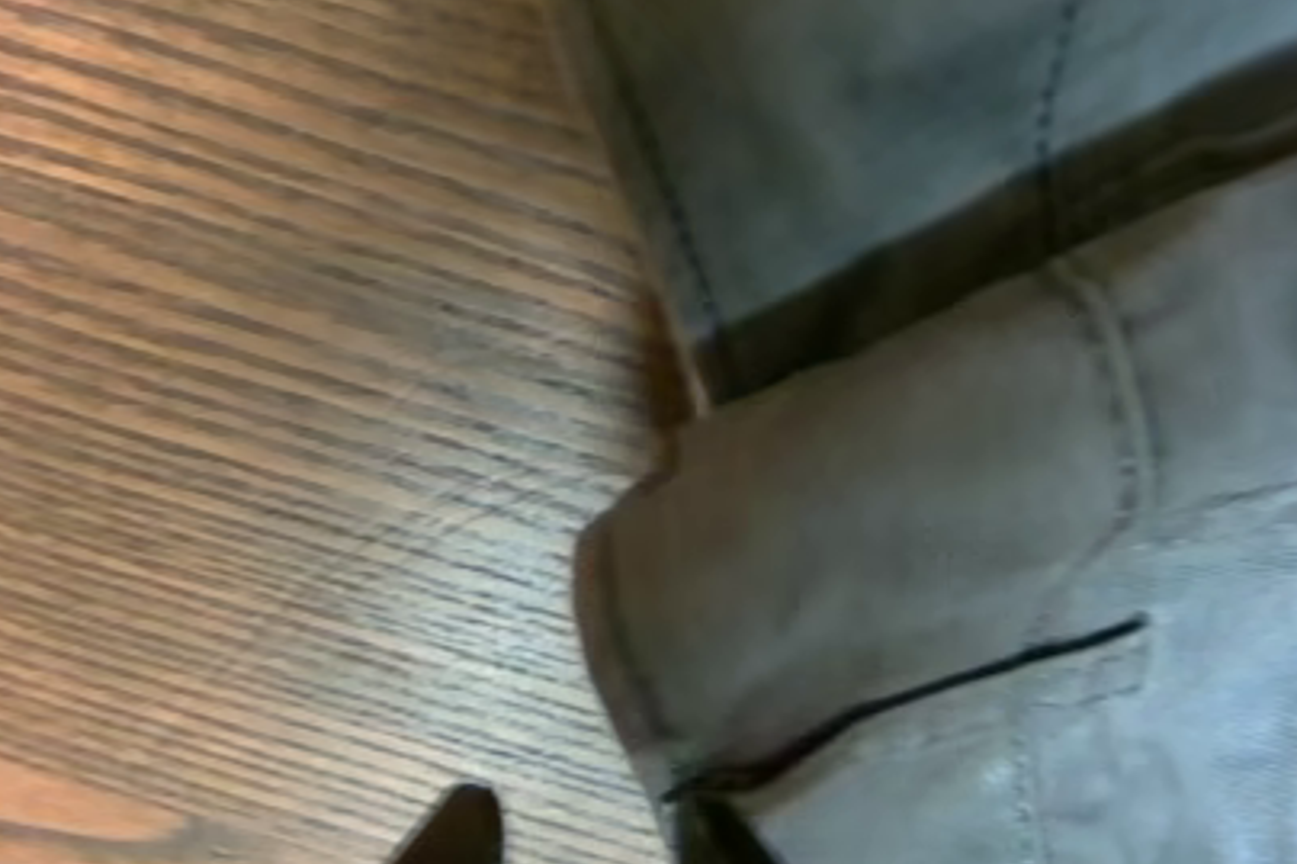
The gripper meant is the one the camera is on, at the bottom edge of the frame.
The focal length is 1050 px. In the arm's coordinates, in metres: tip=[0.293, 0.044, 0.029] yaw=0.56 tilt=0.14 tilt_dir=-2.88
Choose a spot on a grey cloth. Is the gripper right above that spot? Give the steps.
Grey cloth: at (1125, 175)
Spot straight below the gripper: (606, 749)
Gap right in the picture ≈ 0.045 m
Gap up in the picture ≈ 0.055 m
Picture right, in the arm's axes = (cos(yaw), sin(yaw)) = (cos(0.56), sin(0.56)) = (0.847, 0.531)
Picture up, in the arm's axes = (-sin(yaw), cos(yaw)) = (-0.531, 0.847)
Move = gap right * picture right + gap up * picture up = 0.045 * (0.847, 0.531) + 0.055 * (-0.531, 0.847) = (0.009, 0.070) m
Goal = tip + move = (0.293, 0.044) + (0.009, 0.070) = (0.302, 0.114) m
Length of the move = sqrt(0.009^2 + 0.070^2) = 0.071 m
Lined up (within 0.02 m)? 0.071 >= 0.02, so no
